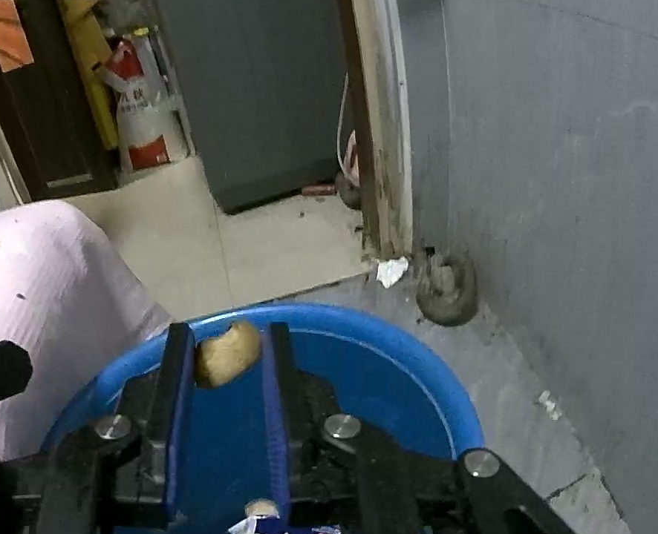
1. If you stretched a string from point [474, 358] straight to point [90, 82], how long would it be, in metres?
1.444 m
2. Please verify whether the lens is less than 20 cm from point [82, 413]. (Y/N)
N
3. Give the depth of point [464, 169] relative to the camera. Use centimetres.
81.2 cm
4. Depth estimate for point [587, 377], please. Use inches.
23.1 in
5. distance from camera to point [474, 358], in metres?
0.781 m
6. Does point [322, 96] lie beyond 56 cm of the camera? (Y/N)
Y
